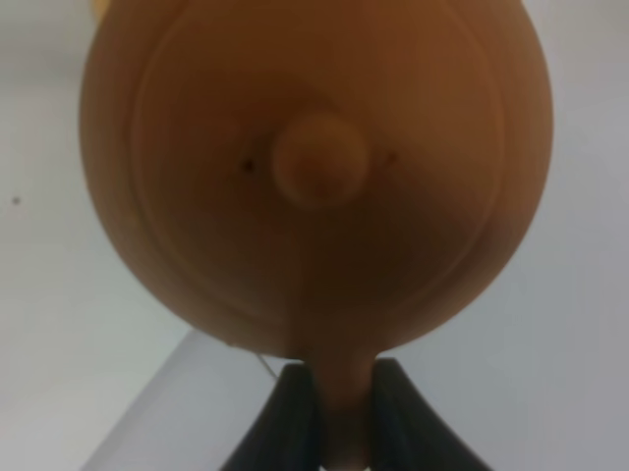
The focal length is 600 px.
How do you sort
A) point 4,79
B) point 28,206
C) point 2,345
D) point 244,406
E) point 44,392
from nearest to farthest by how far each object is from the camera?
point 4,79 < point 28,206 < point 2,345 < point 44,392 < point 244,406

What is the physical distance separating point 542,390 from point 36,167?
0.369 metres

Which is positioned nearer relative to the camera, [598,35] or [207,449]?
[598,35]

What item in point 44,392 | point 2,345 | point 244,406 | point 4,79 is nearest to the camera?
point 4,79

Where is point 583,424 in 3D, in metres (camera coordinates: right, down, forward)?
(0.188, 0.133, 0.427)

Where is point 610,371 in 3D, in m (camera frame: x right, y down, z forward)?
(0.198, 0.091, 0.408)

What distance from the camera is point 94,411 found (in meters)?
0.469

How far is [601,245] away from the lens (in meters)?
0.384

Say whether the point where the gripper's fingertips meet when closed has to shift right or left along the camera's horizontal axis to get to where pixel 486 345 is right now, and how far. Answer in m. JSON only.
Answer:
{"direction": "right", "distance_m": 0.126}

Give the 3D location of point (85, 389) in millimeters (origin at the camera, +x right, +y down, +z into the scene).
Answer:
(-159, 106, 417)

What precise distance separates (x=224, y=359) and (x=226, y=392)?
0.027 metres

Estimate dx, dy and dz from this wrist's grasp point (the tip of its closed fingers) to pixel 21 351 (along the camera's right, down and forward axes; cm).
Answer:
(-15.6, 3.0, 19.3)

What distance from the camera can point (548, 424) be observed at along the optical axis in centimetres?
44.0

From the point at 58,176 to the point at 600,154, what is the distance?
305 millimetres

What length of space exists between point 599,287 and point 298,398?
35.0cm

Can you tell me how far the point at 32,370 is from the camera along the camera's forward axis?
13.35 inches

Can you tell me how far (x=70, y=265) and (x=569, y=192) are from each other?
296 mm

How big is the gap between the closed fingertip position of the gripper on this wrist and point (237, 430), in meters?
0.396

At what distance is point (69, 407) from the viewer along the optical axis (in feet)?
1.391

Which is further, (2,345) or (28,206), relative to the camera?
(2,345)

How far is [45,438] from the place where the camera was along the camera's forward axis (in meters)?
0.440

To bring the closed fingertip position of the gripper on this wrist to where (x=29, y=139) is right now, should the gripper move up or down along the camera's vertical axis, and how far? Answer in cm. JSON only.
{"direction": "up", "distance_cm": 6.3}

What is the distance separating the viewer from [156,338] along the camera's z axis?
0.436 metres

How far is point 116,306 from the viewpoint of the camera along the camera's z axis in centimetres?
34.6

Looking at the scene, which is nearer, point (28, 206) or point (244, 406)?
point (28, 206)

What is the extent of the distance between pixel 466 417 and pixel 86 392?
0.954ft

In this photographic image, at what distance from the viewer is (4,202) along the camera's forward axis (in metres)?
0.221
